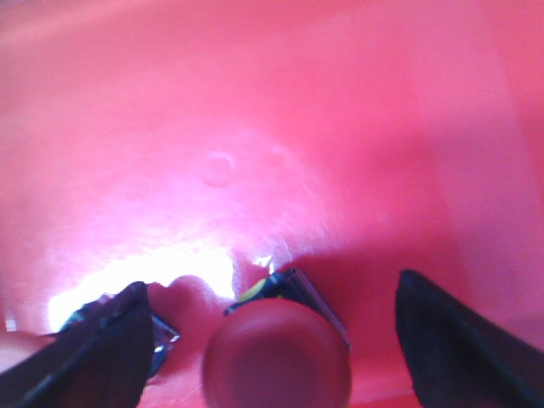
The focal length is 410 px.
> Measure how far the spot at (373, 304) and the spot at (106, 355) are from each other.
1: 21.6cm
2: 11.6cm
2
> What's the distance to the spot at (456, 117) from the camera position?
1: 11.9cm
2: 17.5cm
2
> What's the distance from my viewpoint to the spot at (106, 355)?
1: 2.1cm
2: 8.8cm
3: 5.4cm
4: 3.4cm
2
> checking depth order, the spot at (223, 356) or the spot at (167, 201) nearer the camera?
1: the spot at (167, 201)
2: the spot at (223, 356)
2
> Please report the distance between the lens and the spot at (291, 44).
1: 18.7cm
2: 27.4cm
1
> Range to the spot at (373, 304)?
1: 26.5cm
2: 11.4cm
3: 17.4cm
3
